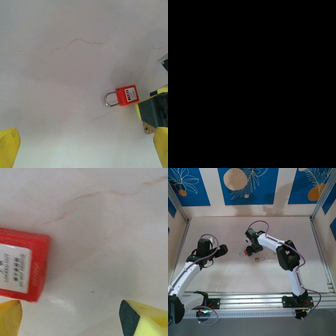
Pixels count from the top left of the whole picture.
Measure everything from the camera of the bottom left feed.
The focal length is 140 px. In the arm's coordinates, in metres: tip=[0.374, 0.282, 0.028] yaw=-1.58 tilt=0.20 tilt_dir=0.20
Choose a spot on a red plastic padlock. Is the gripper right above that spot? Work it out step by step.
Red plastic padlock: pixel (37, 264)
Spot straight below the gripper: (72, 297)
Offset right in the image ≈ -0.018 m
Offset up in the image ≈ 0.033 m
Image right, in the arm's axes = (cos(yaw), sin(yaw)) = (cos(-1.58), sin(-1.58)) = (-0.009, -1.000)
Image up, in the arm's axes = (-sin(yaw), cos(yaw)) = (1.000, -0.009)
Move = offset right × image right + offset up × image up = -0.018 × (-0.009, -1.000) + 0.033 × (1.000, -0.009) = (0.033, 0.018) m
Target = tip + move = (0.374, 0.282) + (0.033, 0.018) = (0.407, 0.300) m
Distance to move = √(0.033² + 0.018²) = 0.038 m
Lined up (within 0.02 m)? 0.038 ≥ 0.02, so no
